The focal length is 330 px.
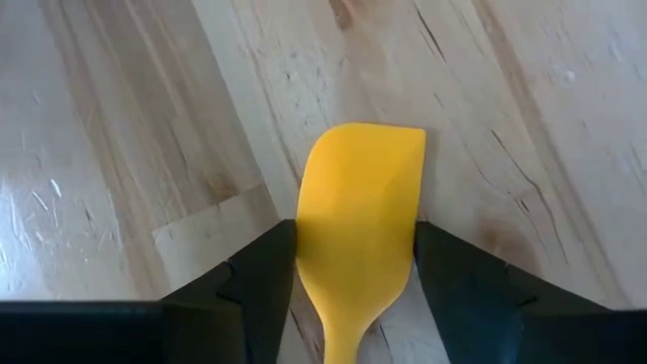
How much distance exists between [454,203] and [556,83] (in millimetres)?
45

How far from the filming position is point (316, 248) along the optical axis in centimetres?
9.6

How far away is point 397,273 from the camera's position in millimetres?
95

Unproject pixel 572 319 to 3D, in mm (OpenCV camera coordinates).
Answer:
(35, 19, 46)

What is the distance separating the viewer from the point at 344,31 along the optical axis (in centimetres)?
9.6

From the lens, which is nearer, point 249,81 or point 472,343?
point 472,343

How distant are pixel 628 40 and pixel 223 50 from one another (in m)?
0.117

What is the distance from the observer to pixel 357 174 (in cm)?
9.5

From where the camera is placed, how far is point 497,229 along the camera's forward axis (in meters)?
0.095

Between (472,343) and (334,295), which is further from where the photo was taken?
(334,295)

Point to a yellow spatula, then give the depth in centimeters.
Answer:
[361,217], 9.4 centimeters

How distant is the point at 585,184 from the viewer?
0.094 m

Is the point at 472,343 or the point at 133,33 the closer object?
the point at 472,343

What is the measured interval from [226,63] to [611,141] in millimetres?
114

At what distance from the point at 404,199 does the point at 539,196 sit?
3.9 cm

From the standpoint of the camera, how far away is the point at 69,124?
99 mm

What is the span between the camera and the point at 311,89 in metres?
0.095

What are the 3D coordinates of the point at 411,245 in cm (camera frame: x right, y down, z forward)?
(2.5, 1.8, 9.6)
